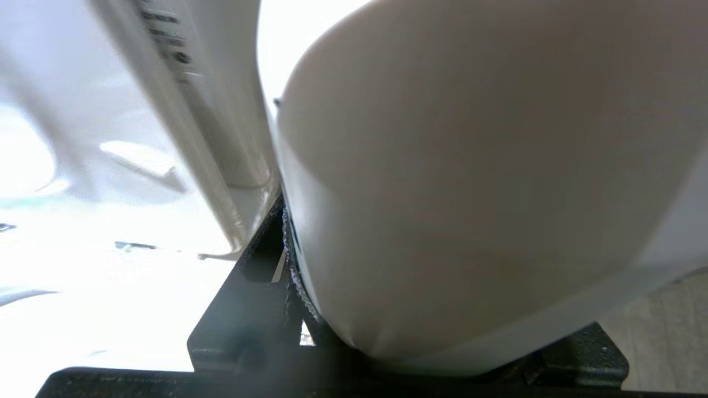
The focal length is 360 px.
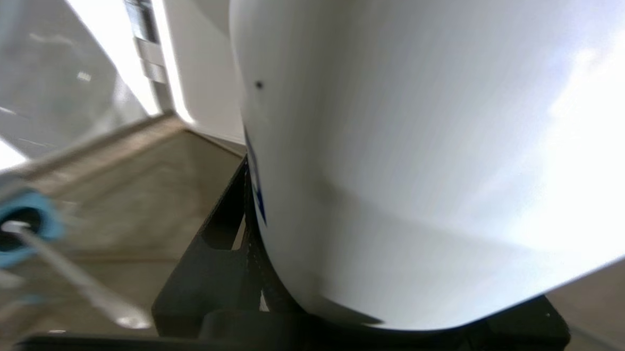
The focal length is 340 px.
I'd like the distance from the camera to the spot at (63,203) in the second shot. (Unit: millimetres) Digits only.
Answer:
710
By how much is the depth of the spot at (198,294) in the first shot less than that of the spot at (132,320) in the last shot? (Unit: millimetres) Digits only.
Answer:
57
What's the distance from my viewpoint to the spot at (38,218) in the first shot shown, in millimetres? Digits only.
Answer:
339
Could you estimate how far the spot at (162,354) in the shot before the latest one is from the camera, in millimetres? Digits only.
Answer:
356
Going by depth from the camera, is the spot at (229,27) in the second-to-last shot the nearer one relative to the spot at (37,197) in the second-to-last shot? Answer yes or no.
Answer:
yes
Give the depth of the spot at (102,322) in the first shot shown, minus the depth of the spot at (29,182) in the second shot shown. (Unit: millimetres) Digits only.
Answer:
-277
